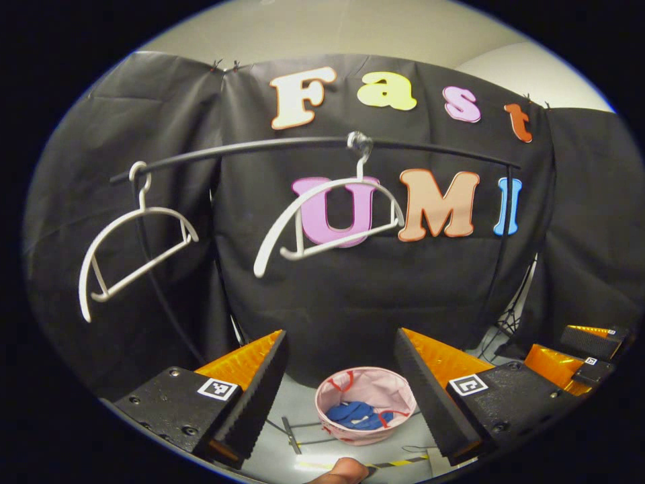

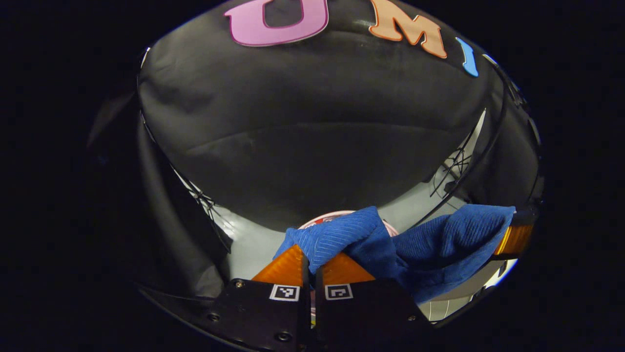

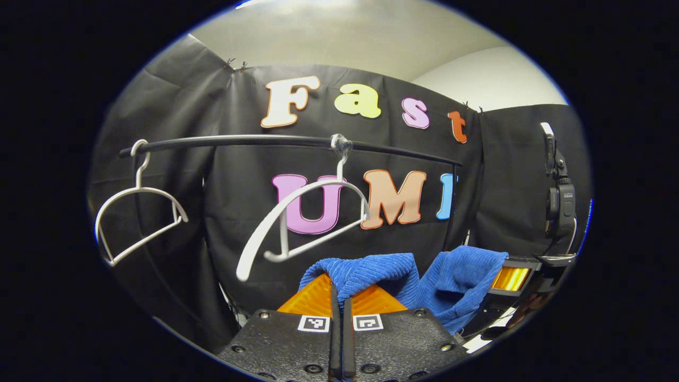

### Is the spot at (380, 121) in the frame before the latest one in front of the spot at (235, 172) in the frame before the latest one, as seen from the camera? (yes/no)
yes

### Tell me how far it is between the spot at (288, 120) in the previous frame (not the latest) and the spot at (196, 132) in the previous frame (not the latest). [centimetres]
28.8

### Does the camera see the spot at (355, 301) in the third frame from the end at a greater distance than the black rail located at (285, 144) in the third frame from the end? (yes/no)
yes

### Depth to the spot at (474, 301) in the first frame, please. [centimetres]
76.5

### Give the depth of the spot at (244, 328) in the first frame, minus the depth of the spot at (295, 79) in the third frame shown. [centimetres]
28.4

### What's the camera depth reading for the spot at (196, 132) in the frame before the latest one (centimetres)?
35.4

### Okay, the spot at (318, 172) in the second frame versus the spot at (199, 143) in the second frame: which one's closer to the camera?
spot at (199, 143) in the second frame

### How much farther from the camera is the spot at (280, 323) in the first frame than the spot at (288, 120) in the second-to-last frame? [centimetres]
47.5

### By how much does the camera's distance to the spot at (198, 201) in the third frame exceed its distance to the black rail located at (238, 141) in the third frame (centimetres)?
30.7

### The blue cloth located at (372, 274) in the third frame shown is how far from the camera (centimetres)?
10.8

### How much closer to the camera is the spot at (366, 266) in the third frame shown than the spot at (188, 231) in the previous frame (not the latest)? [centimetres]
34.4

